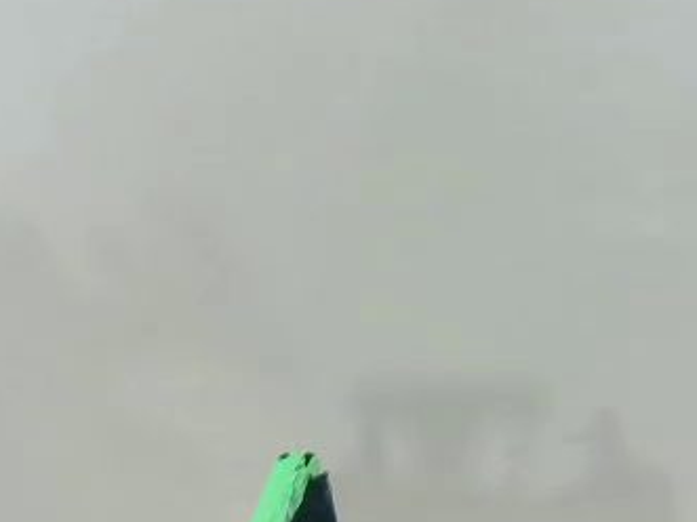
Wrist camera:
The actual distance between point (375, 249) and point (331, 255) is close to 2 cm.
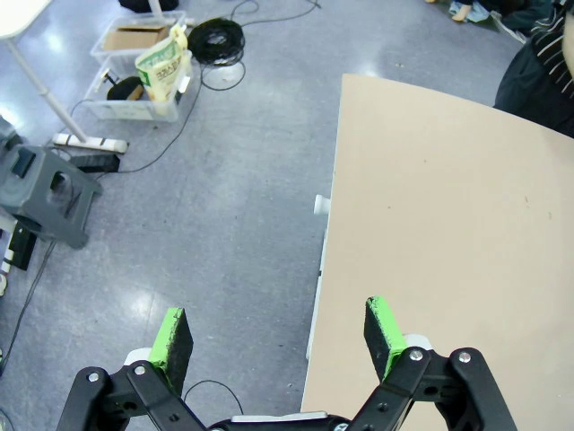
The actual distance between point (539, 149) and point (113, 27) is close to 225 cm.
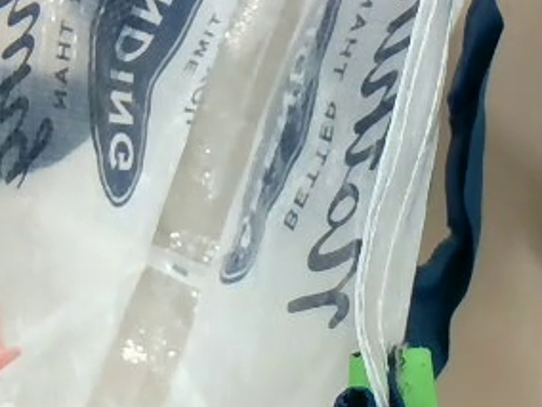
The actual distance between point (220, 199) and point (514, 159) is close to 16 cm.
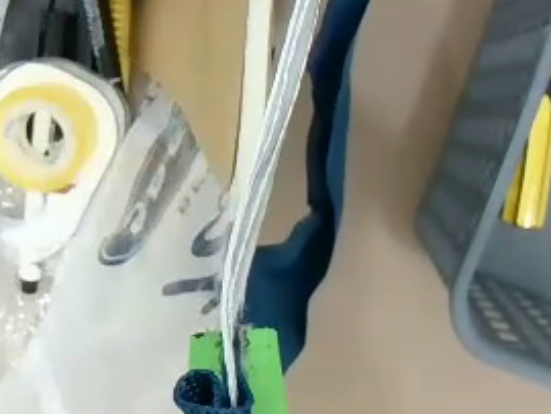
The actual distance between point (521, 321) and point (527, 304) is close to 4 cm.
